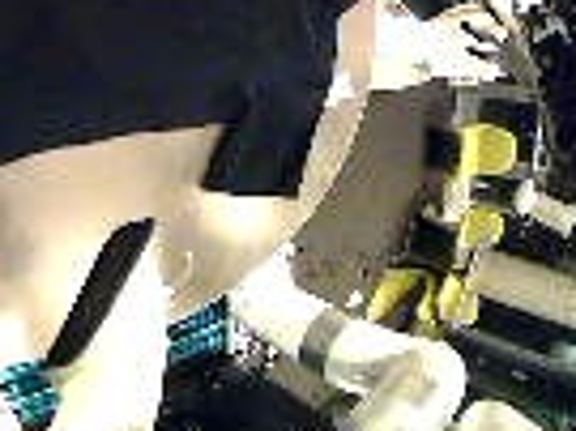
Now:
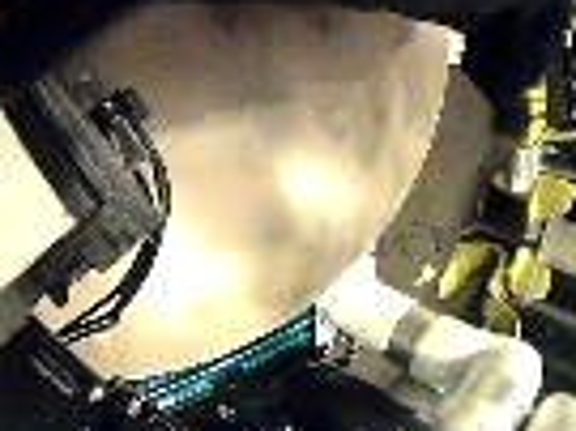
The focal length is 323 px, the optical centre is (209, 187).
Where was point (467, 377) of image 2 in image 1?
[384, 378]
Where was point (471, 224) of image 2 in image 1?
[399, 253]
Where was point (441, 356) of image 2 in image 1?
[357, 357]
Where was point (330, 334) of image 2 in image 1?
[244, 341]
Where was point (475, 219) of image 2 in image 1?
[403, 249]
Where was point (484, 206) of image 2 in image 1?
[413, 238]
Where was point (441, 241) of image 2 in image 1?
[369, 268]
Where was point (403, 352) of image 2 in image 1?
[317, 355]
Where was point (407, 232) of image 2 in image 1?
[334, 261]
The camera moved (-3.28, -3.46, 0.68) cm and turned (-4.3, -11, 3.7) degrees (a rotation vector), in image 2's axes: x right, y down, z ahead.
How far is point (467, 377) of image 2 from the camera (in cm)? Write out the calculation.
In image 1: (384, 378)
Lens distortion: too large to triangulate
Depth by eye ≈ 26.4 cm
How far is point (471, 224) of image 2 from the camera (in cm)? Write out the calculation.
In image 1: (399, 253)
Lens distortion: too large to triangulate
Depth by eye ≈ 231.9 cm
